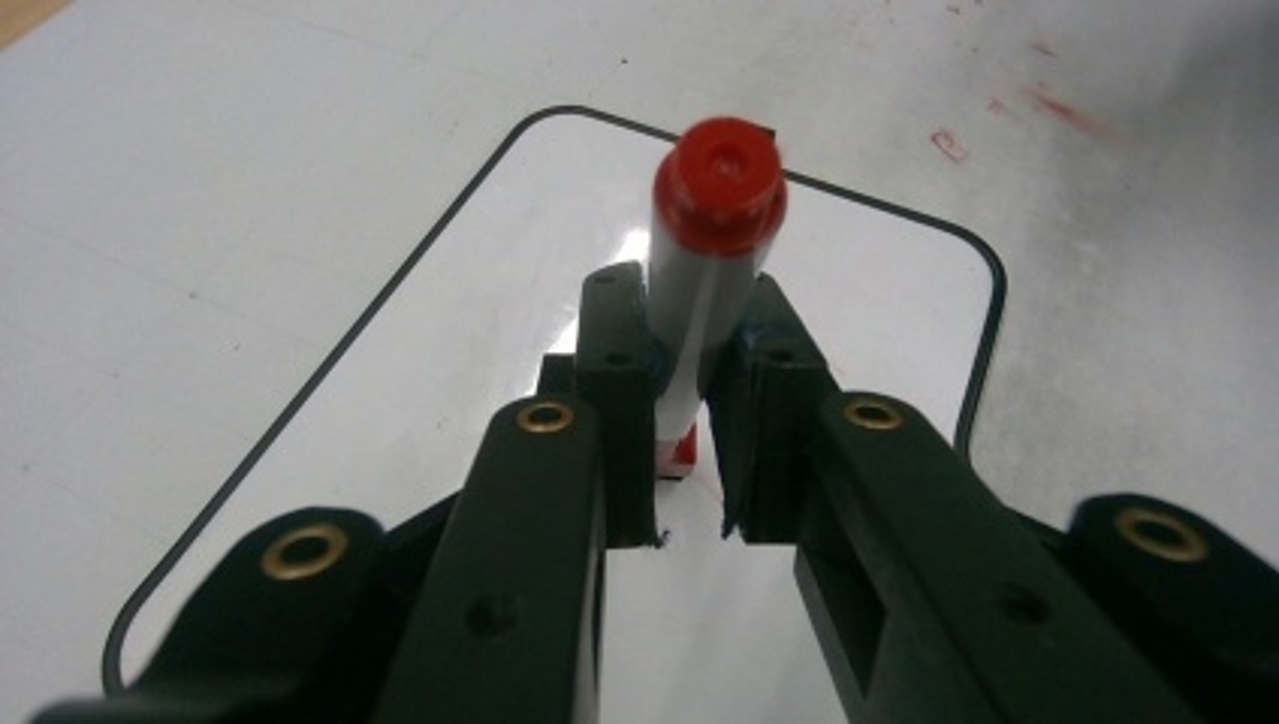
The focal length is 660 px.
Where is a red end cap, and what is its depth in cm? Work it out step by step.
Location: (716, 185)
Edges: (720, 119), (720, 254)
Size in the image = 254 - 119 = 135 px
True size ≈ 1.4 cm
Distance = focal length * true size / size in the image = 660 * 1.4 / 135 = 6.8 cm
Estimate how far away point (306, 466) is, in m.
0.164
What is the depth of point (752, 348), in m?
0.088
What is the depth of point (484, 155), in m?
0.220
